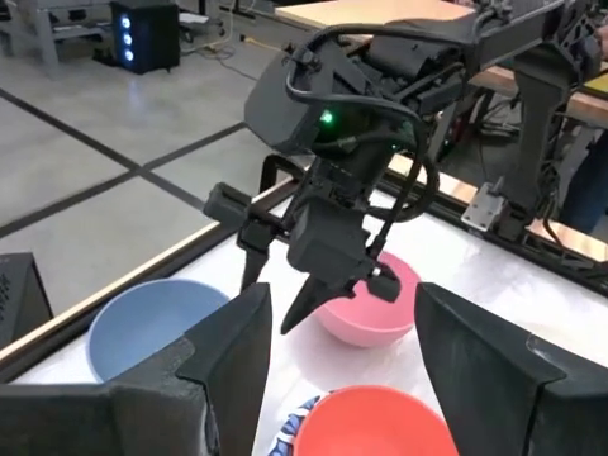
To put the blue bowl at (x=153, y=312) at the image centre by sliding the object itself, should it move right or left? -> right
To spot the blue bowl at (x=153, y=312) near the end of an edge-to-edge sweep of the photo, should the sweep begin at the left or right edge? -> right
